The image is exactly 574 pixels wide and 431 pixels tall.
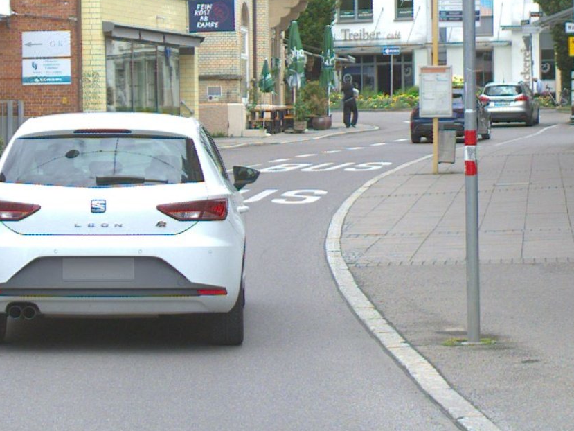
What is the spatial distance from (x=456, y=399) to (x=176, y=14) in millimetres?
49393

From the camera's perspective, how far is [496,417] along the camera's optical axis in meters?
11.7

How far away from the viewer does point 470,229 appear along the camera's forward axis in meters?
26.6

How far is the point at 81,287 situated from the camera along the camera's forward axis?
44.7 ft

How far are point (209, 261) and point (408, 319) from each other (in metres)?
2.94

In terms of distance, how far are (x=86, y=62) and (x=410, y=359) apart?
42684mm

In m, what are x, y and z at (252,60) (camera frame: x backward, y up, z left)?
(-71.81, 4.65, 1.04)

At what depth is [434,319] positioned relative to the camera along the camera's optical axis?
16.2 metres

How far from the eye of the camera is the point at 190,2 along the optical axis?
205 feet

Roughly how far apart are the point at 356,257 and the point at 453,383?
988cm

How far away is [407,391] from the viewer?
12.7m

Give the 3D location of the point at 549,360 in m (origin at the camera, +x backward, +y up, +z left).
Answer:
(-13.68, -0.82, -1.50)

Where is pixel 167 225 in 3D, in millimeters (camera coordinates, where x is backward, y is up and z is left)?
(-13665, -58, 691)

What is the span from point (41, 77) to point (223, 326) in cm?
4279

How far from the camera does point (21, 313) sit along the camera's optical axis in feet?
45.1

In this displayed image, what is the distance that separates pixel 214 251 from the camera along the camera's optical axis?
45.1ft

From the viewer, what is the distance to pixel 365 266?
21357 mm
